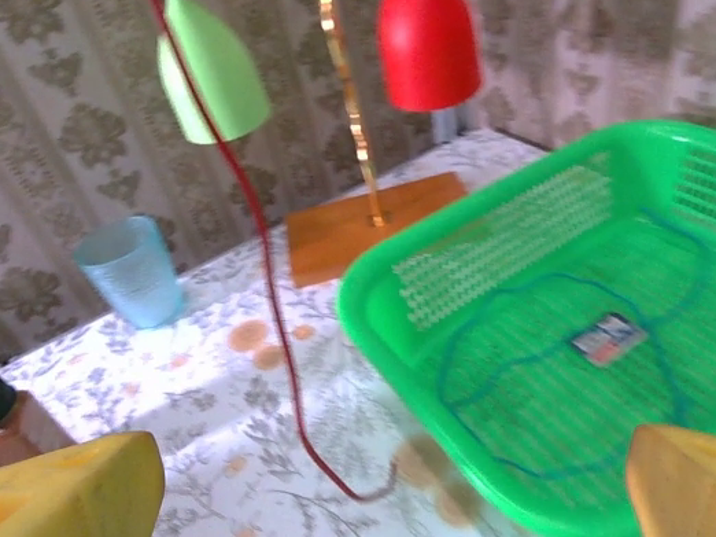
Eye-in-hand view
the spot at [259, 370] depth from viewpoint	483 mm
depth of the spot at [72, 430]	475 mm
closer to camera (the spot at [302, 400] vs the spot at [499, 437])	the spot at [499, 437]
